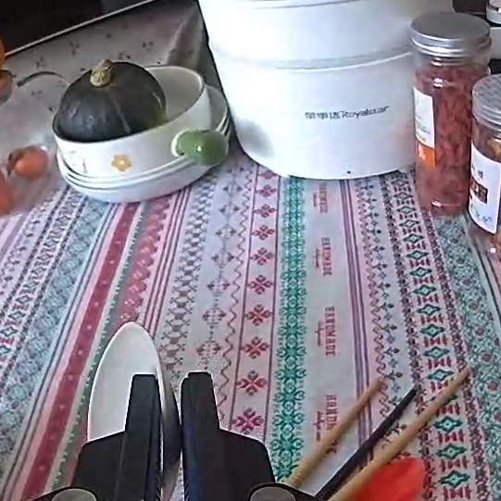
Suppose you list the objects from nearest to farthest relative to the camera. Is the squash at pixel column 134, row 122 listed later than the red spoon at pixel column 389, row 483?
yes
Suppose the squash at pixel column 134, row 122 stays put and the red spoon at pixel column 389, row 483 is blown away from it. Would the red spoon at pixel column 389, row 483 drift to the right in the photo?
yes
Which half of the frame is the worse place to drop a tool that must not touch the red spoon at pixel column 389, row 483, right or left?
right
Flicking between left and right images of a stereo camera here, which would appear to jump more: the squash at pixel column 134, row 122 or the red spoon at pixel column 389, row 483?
the red spoon
